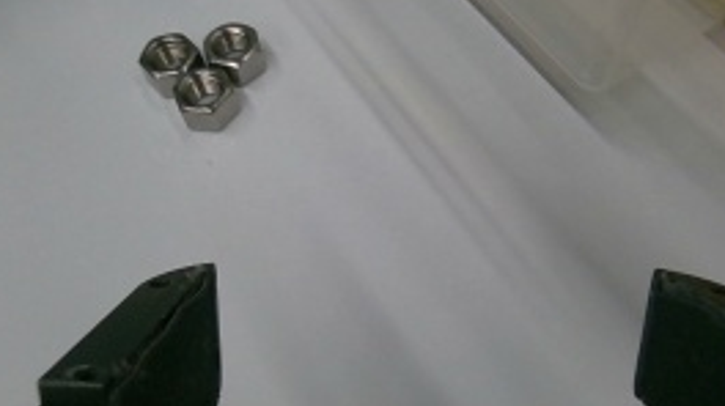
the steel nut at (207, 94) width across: 23 mm
